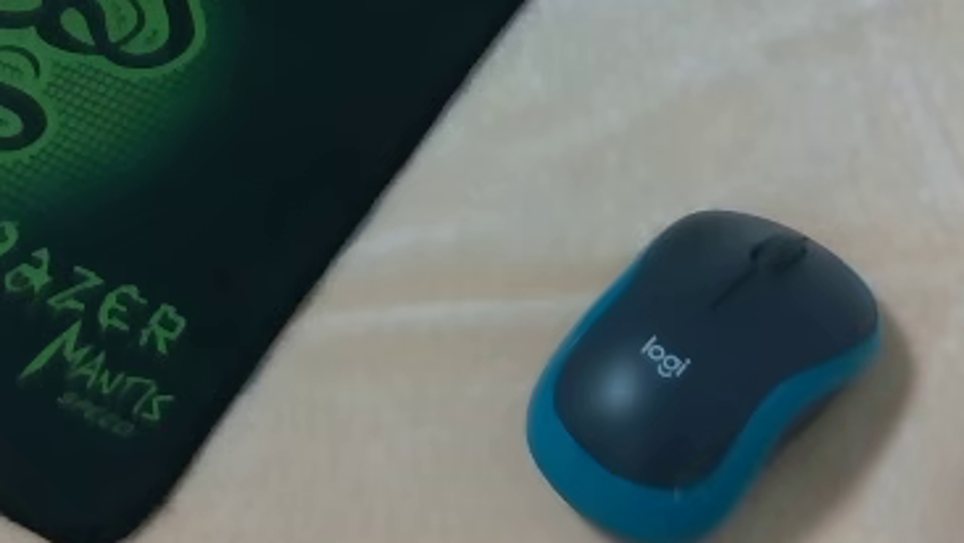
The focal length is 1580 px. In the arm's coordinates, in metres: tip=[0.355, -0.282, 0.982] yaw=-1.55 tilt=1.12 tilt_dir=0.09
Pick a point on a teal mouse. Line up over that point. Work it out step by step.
Teal mouse: pixel (712, 378)
Going straight down, the gripper lands: below the picture
Gap right in the picture ≈ 0.052 m
Gap up in the picture ≈ 0.130 m
Picture right, in the arm's axes = (cos(yaw), sin(yaw)) = (cos(-1.55), sin(-1.55)) = (0.021, -1.000)
Picture up, in the arm's axes = (-sin(yaw), cos(yaw)) = (1.000, 0.021)
Move = gap right × picture right + gap up × picture up = 0.052 × (0.021, -1.000) + 0.130 × (1.000, 0.021) = (0.131, -0.049) m
New position = tip + move = (0.355, -0.282) + (0.131, -0.049) = (0.486, -0.331) m
Distance to move = √(0.131² + (-0.049)²) = 0.140 m
Already lined up (within 0.02 m)? 0.140 ≥ 0.02, so no
